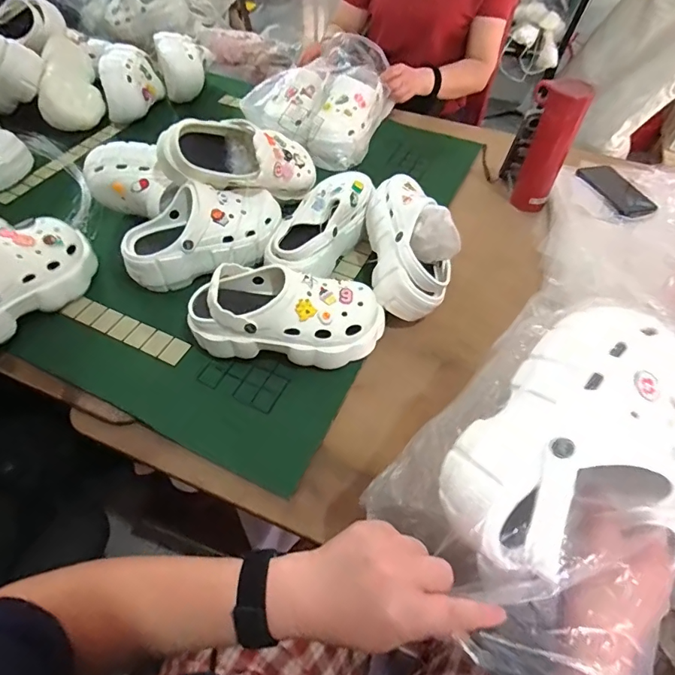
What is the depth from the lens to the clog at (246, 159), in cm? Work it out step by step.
Opposite edges: (156, 143), (316, 170)
Real span parallel to the image plane ~ 26.5 cm
Span in the image = sqrt((316 - 156)**2 + (170 - 143)**2) = 162 px
Focal length ~ 450 px
Depth = focal length * real span / span in the image = 450 * 26.5 / 162 = 73.6 cm
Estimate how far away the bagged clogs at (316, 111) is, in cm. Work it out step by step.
Opposite edges: (254, 87), (362, 161)
Real span parallel to the image plane ~ 27.8 cm
Span in the image = sqrt((362 - 254)**2 + (161 - 87)**2) = 131 px
Depth = focal length * real span / span in the image = 450 * 27.8 / 131 = 95.5 cm
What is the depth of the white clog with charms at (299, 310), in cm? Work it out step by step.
Opposite edges: (187, 306), (384, 327)
Real span parallel to the image plane ~ 26.9 cm
Span in the image = sqrt((384 - 187)**2 + (327 - 306)**2) = 198 px
Depth = focal length * real span / span in the image = 450 * 26.9 / 198 = 61.1 cm
